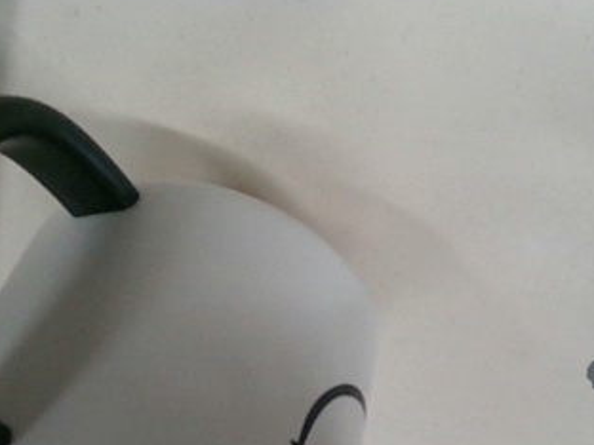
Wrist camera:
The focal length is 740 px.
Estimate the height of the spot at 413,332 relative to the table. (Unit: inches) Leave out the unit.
0.0

